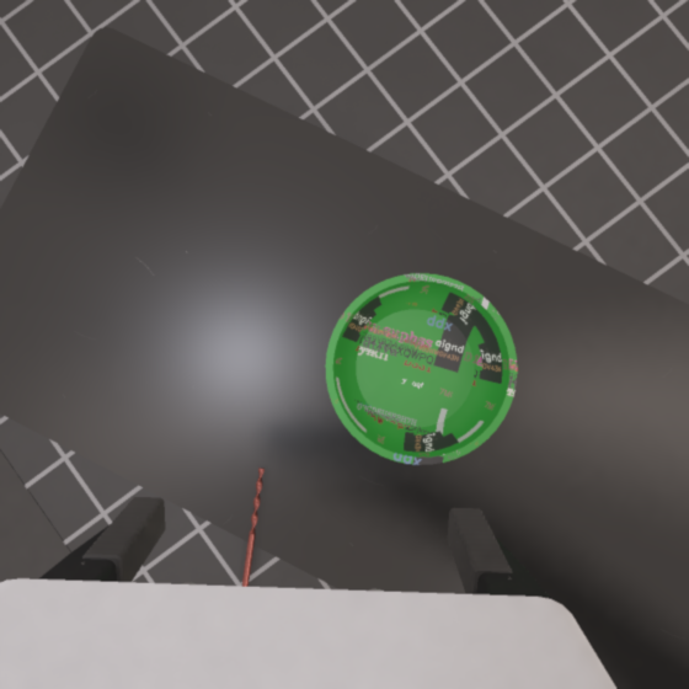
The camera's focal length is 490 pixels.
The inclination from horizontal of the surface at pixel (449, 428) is 52 degrees.
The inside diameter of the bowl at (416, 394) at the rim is 8.0 centimeters.
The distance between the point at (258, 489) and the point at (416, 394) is 9.2 centimeters.
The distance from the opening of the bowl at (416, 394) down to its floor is 2.3 centimeters.
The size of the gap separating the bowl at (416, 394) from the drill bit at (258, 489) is 5.2 centimeters.
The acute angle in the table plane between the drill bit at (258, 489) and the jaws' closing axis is 84 degrees.
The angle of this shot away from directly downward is 3 degrees.
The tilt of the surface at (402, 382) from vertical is 90 degrees.
